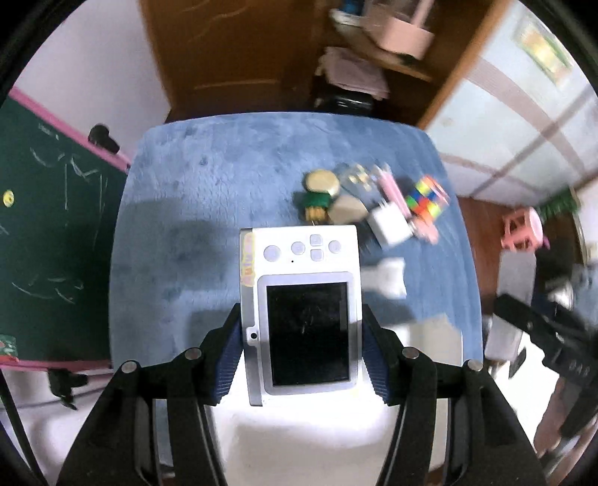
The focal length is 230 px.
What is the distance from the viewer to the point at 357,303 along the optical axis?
0.098 meters

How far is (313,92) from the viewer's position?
117.4 centimetres

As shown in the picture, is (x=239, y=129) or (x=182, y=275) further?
(x=239, y=129)

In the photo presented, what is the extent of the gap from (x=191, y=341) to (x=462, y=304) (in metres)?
0.456

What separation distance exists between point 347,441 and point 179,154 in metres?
0.567

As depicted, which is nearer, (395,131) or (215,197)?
(215,197)

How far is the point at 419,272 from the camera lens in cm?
34.5

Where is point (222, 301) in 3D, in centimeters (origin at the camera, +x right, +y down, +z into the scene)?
(-10.8, 7.2, 30.2)

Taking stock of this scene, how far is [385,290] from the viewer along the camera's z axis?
312mm

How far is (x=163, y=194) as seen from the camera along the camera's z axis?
13.19 inches

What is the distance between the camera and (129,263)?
29.7 cm

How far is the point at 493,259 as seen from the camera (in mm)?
1179

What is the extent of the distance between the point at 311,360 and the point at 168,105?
1.619 metres

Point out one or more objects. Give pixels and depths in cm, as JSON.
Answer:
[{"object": "white handheld game console", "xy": [302, 299], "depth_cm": 9.6}]

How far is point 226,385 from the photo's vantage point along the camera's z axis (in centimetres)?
7.3

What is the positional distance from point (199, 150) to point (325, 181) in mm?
238

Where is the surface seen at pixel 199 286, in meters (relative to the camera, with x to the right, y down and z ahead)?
(-0.143, 0.051, 0.304)

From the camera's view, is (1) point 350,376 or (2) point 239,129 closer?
(1) point 350,376
